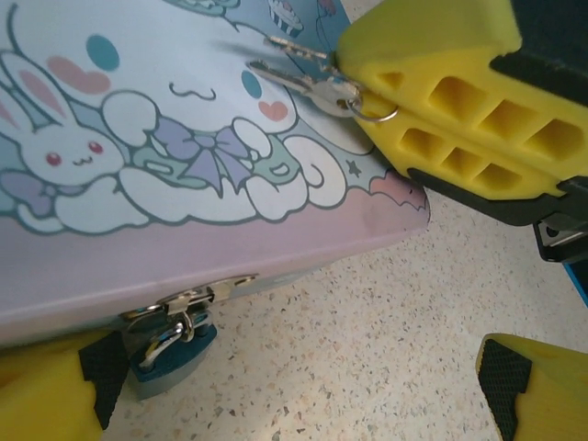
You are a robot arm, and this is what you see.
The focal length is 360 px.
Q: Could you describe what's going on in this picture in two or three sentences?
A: A pastel box decorated with cartoon characters sits on a pale speckled surface, with a padlock hanging from its front latch. Yellow and black gripper parts reach in from the edges, and some keys on a ring are next to the upper one, over the lid.
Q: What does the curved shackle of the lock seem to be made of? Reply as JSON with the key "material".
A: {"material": "metal"}
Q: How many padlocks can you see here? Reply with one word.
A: One
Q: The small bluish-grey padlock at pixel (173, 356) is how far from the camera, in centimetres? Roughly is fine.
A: 11 cm
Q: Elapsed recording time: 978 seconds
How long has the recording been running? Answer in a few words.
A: 978 seconds
